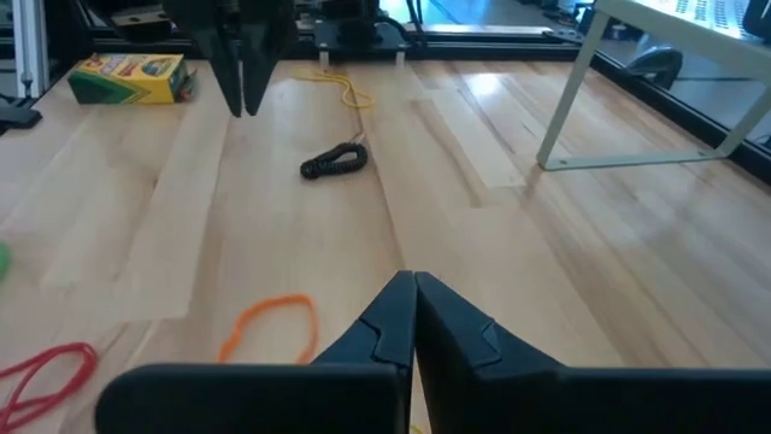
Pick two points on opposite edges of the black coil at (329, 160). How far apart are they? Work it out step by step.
Actual span ≈ 6.2 cm
Endpoints: (300, 167), (366, 153)
Span in pixels = √((366 − 300)² + (167 − 153)²) = 67 px
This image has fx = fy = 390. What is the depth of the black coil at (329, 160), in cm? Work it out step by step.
Depth = focal length × actual span ÷ span in pixels = 390 × 6.2 ÷ 67 = 36.1 cm
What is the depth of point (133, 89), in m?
0.409
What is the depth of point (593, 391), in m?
0.036
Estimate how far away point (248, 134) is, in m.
0.388
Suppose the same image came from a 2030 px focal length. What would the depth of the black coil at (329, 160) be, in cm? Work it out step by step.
Depth = focal length × actual span ÷ span in pixels = 2030 × 6.2 ÷ 67 = 187.9 cm
